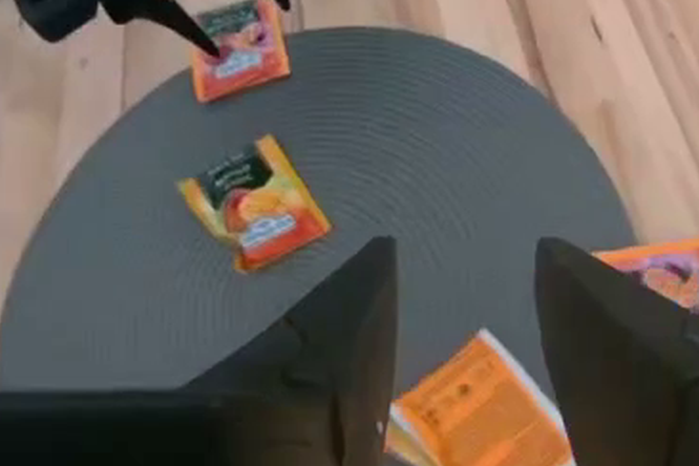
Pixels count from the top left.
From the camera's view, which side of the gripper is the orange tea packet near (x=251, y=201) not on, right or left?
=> right
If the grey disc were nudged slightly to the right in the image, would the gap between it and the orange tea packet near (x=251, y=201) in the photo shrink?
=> no
